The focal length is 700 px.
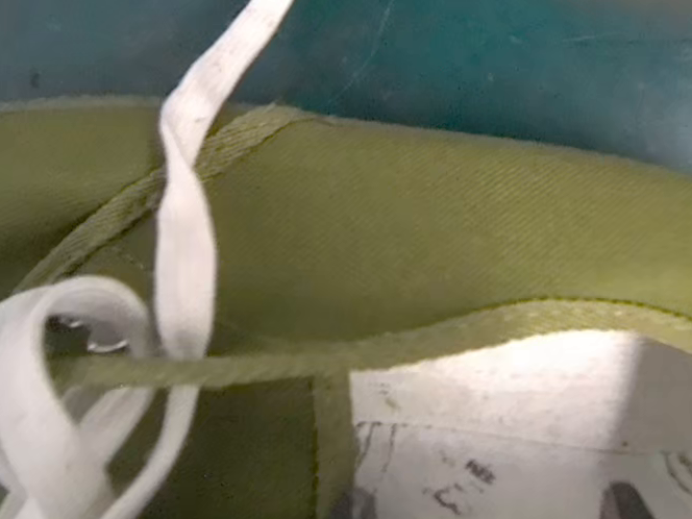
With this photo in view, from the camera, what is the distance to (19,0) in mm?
185

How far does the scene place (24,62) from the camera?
18.7 cm

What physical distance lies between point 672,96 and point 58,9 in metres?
0.153

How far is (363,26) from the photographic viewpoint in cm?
17.0

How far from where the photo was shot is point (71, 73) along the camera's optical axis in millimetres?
185

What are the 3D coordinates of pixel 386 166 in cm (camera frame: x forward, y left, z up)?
(13.1, -0.8, 1.7)

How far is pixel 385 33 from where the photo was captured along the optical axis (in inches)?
6.66

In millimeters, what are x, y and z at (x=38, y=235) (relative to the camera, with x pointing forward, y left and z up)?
(143, 54, 6)

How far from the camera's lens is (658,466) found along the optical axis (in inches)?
5.72

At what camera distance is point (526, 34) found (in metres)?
0.163

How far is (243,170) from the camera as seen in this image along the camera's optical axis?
5.30 inches
